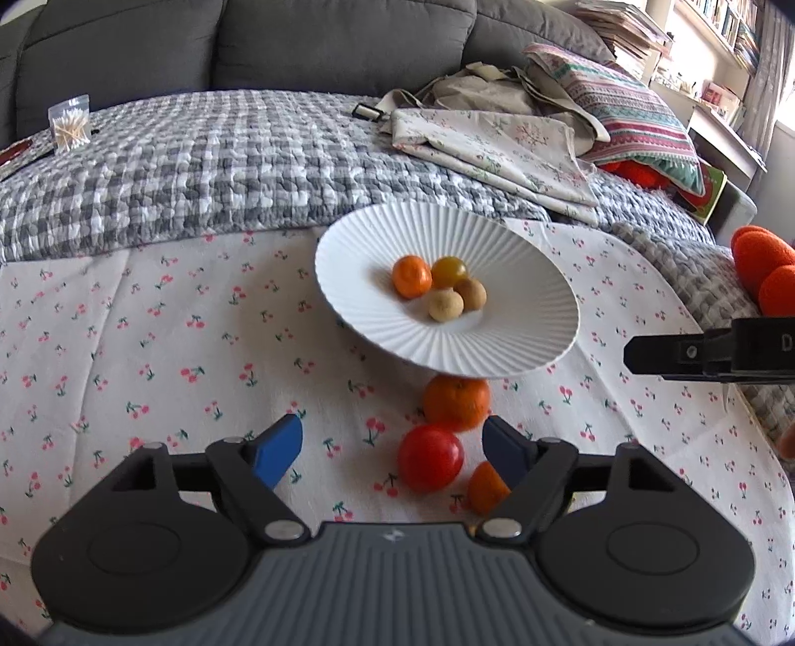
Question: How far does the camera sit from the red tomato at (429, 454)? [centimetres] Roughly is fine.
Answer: 19 centimetres.

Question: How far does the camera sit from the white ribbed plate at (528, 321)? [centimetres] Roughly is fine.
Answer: 28 centimetres.

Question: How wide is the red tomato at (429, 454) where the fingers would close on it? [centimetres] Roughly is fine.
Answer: 4 centimetres.

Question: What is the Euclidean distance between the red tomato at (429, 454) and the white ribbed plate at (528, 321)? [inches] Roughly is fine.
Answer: 6 inches.

